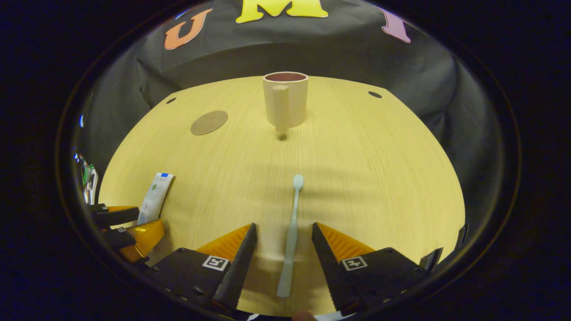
> What distance separates the beige cup seen at [285, 101] from the pale toothbrush seen at [291, 232], in m?
~0.182 meters
> What distance separates the point at [396, 111] from the coaster seen at [208, 122], in m?
~0.514 meters
> What distance separates the point at [184, 118] from the point at [366, 142], in m?
~0.438 meters
> What distance separates the point at [208, 217] from the point at [209, 67], in m?
~0.654 meters
> What distance separates the point at [325, 105] from the point at [250, 196], in m?
~0.278 meters
> Camera-wise, the coaster seen at [208, 122] or the pale toothbrush seen at [291, 232], which is closer?
The pale toothbrush is nearer the lens.
> The beige cup seen at [285, 101] is how far from the camera, in m?
I'd estimate 0.174 meters.
> I want to know how far the point at [184, 118] is from the camera. Give it in m.
I'd say 0.296 meters.
